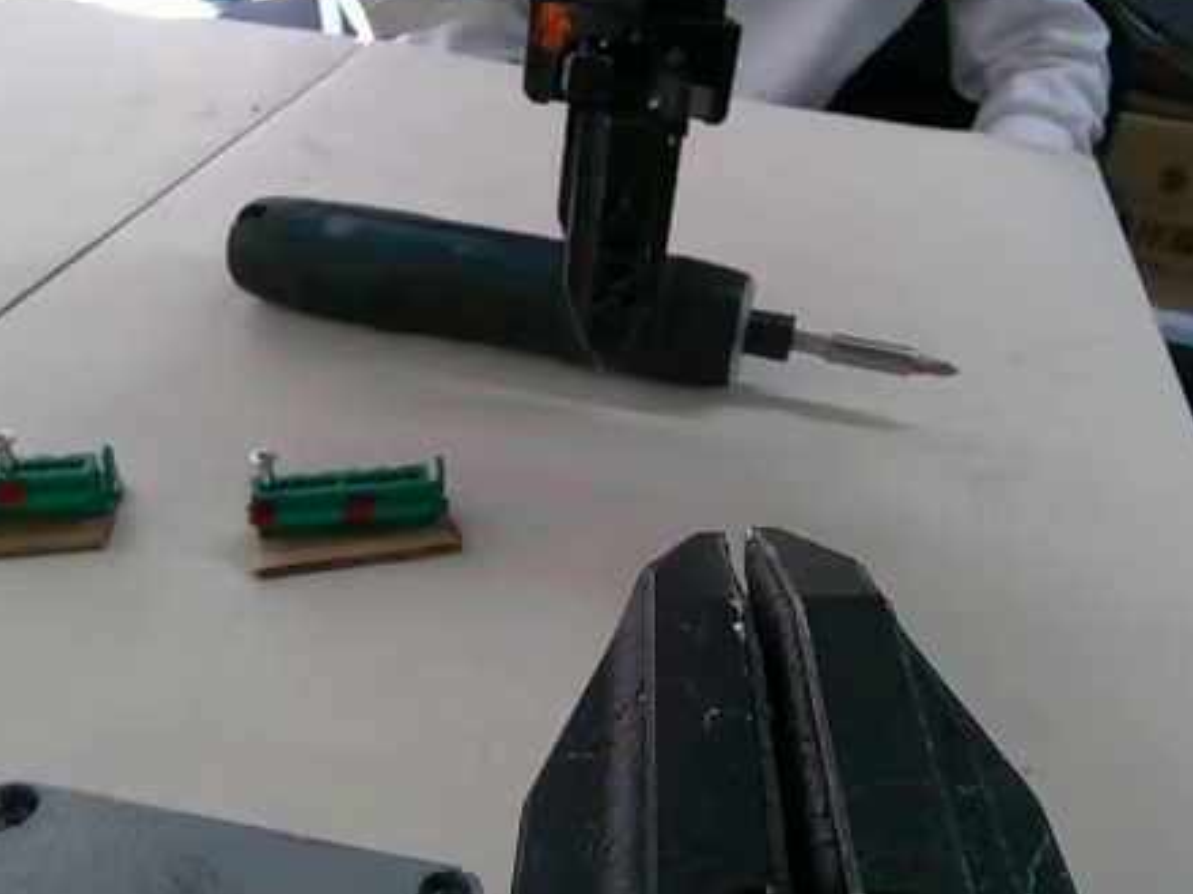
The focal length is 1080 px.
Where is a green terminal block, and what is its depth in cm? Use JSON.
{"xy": [373, 495], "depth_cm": 27.0}
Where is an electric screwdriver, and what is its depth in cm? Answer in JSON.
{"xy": [360, 264], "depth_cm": 34.0}
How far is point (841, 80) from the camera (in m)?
0.84
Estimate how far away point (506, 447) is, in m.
0.31
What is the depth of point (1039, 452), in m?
0.35
